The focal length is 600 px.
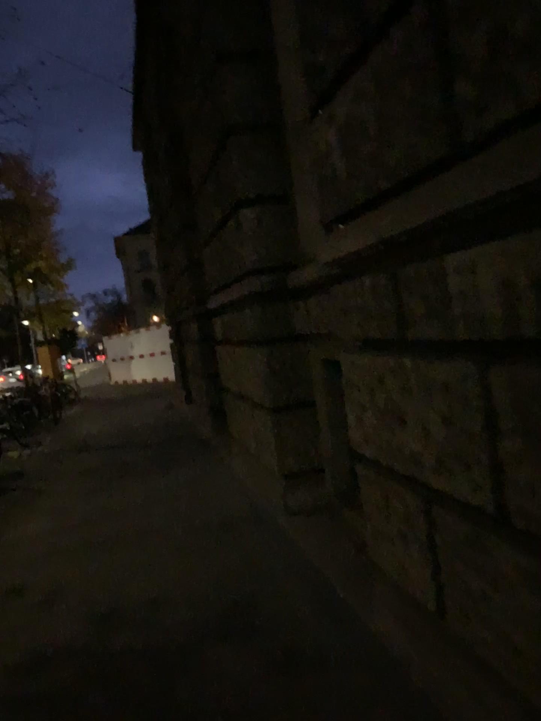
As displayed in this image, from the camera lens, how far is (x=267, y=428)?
4492mm

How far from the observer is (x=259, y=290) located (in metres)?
4.52

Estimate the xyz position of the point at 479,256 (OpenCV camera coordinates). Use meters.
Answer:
(0.55, -0.25, 1.57)

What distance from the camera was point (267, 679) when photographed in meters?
2.50

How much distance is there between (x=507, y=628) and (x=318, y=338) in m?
2.45

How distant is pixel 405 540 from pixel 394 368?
0.67m

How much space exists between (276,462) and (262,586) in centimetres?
118

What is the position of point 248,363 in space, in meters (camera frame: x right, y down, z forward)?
(-0.17, 0.09, 4.85)

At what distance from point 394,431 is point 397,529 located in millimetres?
417

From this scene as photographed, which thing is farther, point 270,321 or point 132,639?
point 270,321

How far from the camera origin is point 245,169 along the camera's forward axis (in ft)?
14.1

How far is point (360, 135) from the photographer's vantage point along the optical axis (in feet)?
6.94

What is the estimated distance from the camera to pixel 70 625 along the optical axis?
327 cm

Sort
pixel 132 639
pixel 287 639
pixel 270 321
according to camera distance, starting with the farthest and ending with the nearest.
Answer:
pixel 270 321
pixel 132 639
pixel 287 639

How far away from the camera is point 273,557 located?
371cm

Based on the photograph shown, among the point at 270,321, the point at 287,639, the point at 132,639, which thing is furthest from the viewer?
the point at 270,321

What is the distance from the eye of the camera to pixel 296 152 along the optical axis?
4.38m

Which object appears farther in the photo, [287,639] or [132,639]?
[132,639]

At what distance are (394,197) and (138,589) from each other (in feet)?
9.19

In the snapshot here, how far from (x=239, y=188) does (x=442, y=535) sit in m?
3.02

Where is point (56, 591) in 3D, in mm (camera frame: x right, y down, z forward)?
(-1332, 1495, 3768)

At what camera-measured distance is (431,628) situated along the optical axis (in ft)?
7.32
